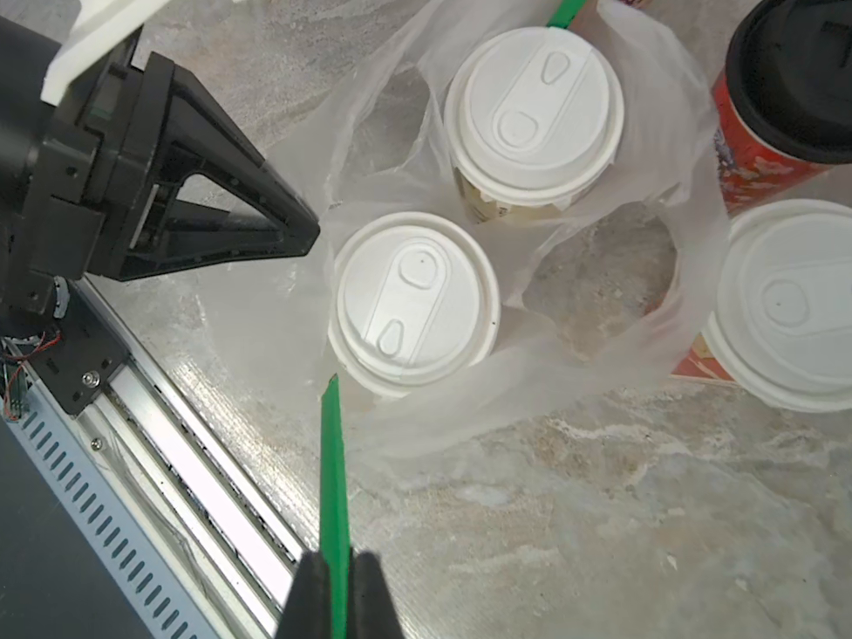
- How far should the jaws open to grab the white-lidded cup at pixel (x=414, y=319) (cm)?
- 8.9 centimetres.
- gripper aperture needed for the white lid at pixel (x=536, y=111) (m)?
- 0.085 metres.
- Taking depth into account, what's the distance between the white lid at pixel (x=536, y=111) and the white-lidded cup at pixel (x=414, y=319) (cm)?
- 11.6 centimetres.
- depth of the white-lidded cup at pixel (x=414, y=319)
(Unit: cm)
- 28.8 centimetres.
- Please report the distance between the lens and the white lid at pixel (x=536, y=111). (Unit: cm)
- 29.7 centimetres.
